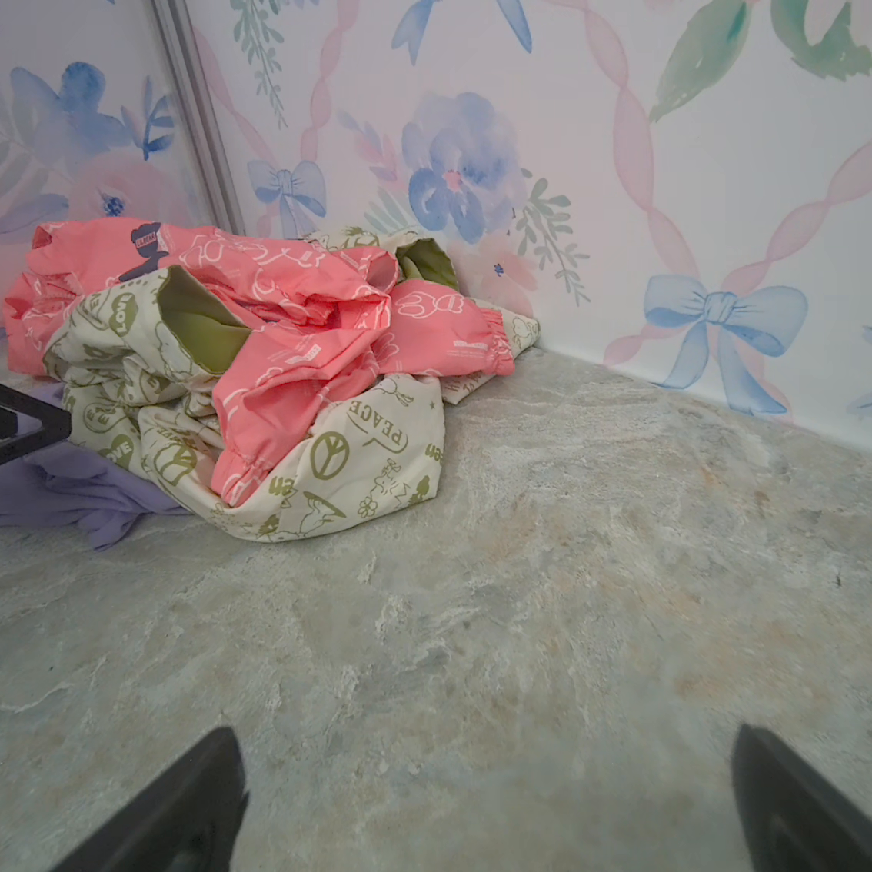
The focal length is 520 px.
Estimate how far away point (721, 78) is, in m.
0.41
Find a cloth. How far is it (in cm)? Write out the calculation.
Pixel: (54, 487)
Opposite edges: (59, 526), (76, 446)
Apparent span = √((76 - 59)² + (526 - 446)²) = 82 px
True span ≈ 6.1 cm
Depth = focal length × true span / apparent span = 520 × 6.1 / 82 = 38.7 cm
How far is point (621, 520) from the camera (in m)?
0.39
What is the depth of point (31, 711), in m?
0.28
